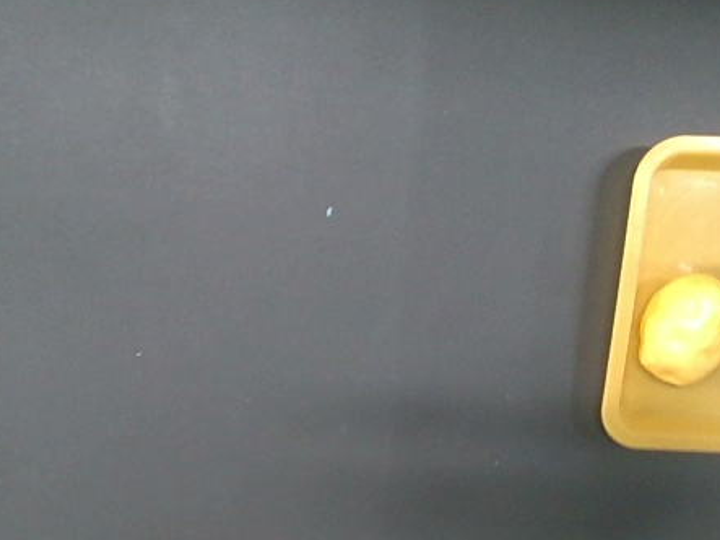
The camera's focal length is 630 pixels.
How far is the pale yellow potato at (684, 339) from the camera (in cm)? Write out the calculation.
Actual size ≈ 9.1 cm
Opposite edges: (682, 385), (689, 276)
Size in pixels = √((689 − 682)² + (385 − 276)²) = 109 px
Depth = focal length × actual size ÷ size in pixels = 630 × 9.1 ÷ 109 = 52.6 cm
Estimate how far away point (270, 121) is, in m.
0.54
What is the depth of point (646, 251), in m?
0.54
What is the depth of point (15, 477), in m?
0.62
